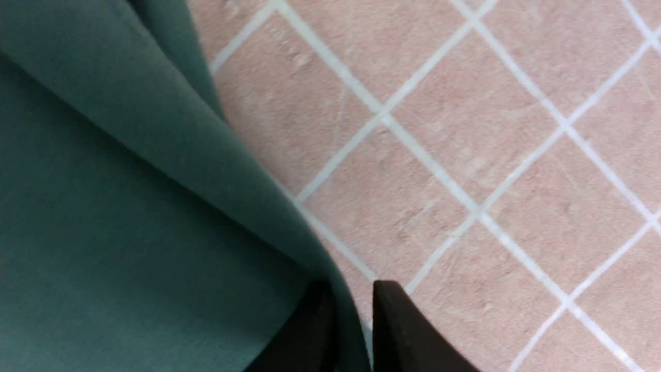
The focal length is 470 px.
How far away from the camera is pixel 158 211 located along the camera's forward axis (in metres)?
0.112

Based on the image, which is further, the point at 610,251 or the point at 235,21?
the point at 610,251

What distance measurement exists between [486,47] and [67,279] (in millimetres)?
135

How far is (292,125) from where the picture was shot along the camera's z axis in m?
0.145

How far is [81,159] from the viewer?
109 millimetres

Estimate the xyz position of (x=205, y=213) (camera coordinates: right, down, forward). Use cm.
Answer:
(-3.3, 0.5, 11.5)

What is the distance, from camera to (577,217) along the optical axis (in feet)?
0.526

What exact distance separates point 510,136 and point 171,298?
0.373ft

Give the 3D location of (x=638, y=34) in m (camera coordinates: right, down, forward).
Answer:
(0.098, -0.053, 0.155)

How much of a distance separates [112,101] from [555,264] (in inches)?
5.67

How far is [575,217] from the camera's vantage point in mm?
160

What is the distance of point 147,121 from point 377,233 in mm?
77

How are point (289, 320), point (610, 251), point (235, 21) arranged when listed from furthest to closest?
point (610, 251) > point (235, 21) > point (289, 320)

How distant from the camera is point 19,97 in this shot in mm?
107

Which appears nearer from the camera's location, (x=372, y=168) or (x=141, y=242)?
(x=141, y=242)

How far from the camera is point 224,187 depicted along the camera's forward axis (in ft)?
0.366

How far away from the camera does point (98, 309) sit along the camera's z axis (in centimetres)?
11.2

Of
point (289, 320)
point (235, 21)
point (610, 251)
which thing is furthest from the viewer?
point (610, 251)

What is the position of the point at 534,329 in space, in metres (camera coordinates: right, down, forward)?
(0.068, 0.047, 0.164)

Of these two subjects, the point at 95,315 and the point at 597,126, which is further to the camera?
the point at 597,126

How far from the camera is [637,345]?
171mm

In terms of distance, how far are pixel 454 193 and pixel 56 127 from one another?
0.372 feet

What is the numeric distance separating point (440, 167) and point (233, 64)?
0.072m
